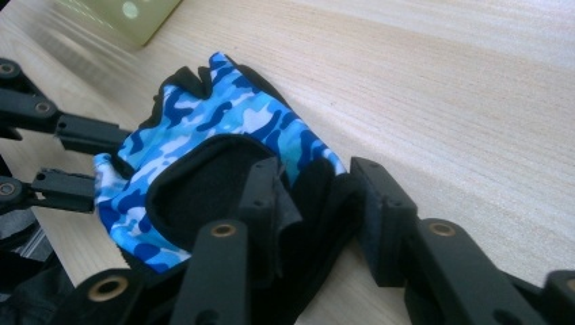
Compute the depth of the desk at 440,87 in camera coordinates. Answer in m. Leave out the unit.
0.116
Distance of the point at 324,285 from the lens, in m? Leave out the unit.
0.103
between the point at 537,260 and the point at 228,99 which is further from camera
point at 228,99
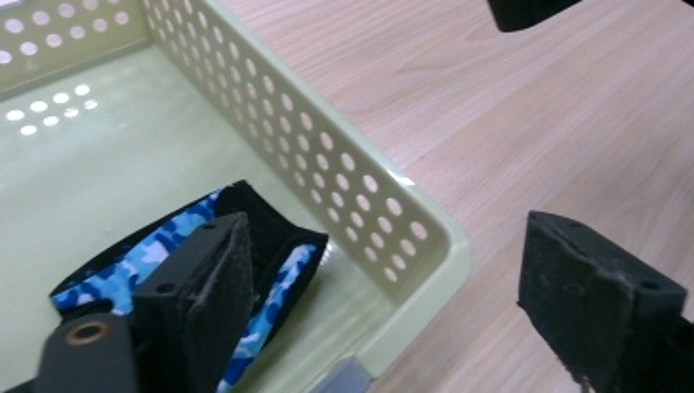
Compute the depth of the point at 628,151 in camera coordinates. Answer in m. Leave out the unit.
0.312
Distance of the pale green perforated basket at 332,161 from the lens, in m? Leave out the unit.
0.204
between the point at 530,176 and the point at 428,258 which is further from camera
point at 530,176
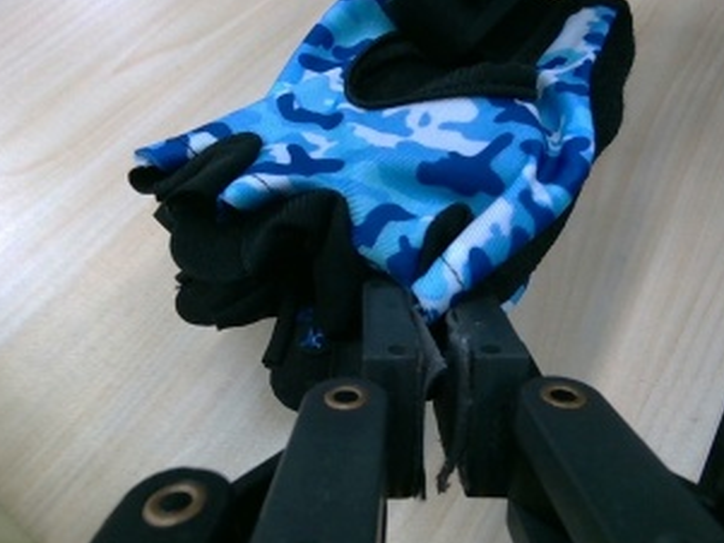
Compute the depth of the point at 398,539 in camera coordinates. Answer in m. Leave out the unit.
0.127
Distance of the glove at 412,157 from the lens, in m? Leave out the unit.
0.086
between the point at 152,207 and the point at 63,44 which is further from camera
point at 63,44
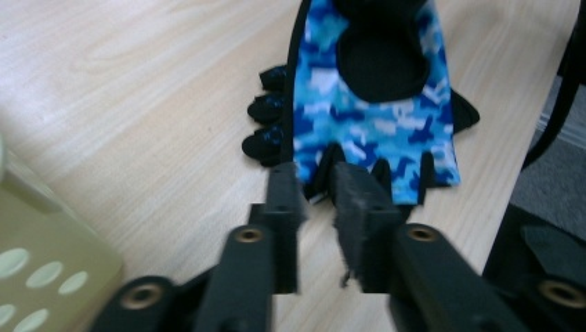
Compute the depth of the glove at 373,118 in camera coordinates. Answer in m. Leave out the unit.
0.157
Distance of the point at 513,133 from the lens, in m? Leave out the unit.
0.177
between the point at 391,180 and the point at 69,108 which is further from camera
point at 69,108
